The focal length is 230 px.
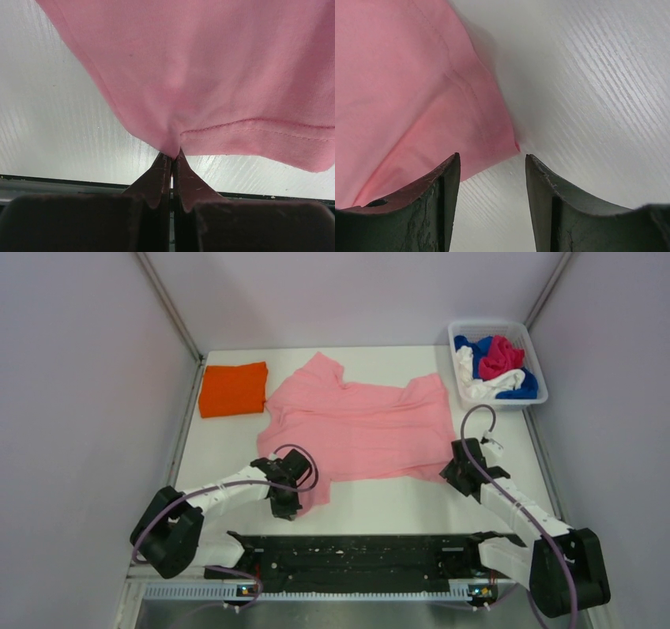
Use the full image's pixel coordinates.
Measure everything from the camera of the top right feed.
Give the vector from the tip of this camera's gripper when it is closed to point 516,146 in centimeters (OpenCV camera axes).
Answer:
(1.7, -0.7, 1.3)

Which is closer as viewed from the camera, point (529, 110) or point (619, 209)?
point (619, 209)

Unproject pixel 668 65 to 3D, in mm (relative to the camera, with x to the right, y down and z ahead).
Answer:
(96, -35, 131)

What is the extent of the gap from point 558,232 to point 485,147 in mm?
101

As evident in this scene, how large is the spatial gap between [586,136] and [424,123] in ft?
0.383

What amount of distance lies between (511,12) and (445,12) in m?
0.043

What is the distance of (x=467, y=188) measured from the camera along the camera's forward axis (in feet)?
0.588

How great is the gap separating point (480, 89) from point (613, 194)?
4.64 inches

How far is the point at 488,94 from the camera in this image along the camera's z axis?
15.6 cm

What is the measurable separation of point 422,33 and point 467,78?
0.142 feet

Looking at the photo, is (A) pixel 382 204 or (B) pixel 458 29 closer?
(A) pixel 382 204

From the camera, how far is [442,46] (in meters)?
0.153

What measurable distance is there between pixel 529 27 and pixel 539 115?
0.056 meters

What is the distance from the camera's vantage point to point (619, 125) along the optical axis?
0.475ft

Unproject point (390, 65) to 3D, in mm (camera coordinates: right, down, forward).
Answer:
(-82, -44, 164)

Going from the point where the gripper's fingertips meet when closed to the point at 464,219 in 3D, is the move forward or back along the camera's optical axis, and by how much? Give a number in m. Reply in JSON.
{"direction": "forward", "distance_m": 0.040}

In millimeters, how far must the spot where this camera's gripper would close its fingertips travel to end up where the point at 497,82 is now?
51

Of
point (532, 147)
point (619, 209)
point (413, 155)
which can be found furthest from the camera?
point (413, 155)

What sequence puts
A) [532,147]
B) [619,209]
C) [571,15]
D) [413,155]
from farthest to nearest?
[413,155] > [532,147] > [571,15] > [619,209]

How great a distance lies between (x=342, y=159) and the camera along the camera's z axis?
196 mm

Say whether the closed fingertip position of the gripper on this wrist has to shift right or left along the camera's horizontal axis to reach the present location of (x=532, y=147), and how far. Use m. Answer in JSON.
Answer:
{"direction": "right", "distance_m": 0.027}

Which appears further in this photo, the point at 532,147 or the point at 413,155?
the point at 413,155

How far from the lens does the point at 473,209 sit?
18.4cm

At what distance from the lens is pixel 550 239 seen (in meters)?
0.082

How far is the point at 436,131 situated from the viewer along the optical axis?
171 mm

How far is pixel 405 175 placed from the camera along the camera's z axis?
0.187 meters

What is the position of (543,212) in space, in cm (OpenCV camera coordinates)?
(1.7, 3.6, 9.4)
